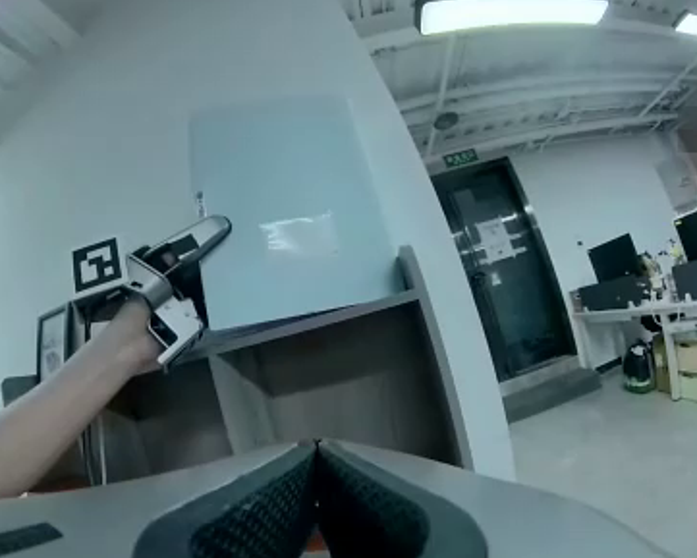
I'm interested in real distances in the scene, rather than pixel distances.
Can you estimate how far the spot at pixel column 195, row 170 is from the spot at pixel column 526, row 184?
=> around 349.9 centimeters
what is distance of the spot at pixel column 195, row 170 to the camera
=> around 34.0 centimeters
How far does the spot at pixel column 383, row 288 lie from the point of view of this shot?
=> around 36.0 centimeters
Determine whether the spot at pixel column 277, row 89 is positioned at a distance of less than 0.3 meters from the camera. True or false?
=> false
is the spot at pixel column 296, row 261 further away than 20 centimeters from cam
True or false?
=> true
